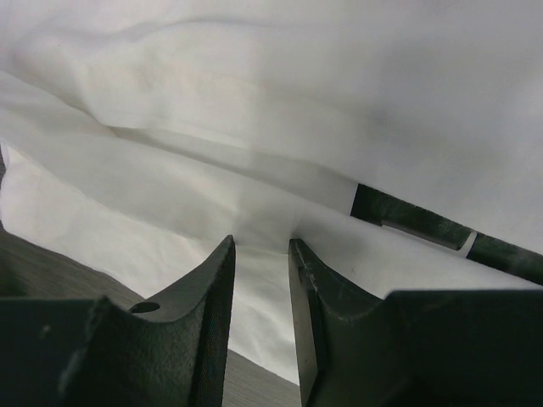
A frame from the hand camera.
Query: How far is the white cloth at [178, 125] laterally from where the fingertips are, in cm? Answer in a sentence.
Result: In the left-right direction, the white cloth at [178, 125] is displaced from the claw by 3.8 cm to the left.
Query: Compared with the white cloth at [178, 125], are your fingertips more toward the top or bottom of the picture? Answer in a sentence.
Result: The fingertips are closer to the bottom edge than the white cloth at [178, 125].
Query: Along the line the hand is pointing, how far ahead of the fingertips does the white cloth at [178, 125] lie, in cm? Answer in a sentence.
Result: In the pointing direction, the distance still to close between the jaws and the white cloth at [178, 125] is 4.1 cm.
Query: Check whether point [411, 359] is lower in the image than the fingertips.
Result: Yes.
